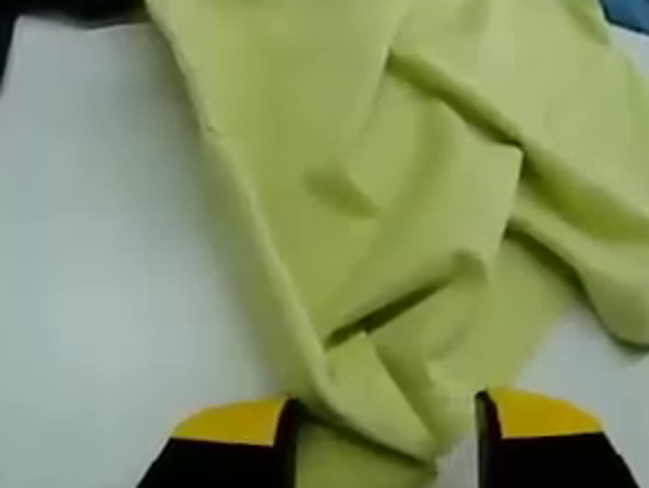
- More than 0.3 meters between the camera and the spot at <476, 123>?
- No
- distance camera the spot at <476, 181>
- Around 0.173 meters.
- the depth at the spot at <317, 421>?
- Maybe 0.132 meters.
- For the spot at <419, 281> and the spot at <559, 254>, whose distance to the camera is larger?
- The farther one is the spot at <559, 254>.
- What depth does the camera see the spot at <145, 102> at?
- I'd estimate 0.163 meters.
